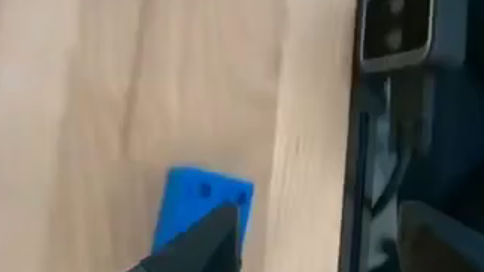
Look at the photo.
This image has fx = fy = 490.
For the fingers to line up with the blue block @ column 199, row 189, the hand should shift 0.041 m to the left.
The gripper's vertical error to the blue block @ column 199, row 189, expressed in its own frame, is 0.028 m down.
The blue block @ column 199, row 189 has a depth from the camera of 0.197 m.
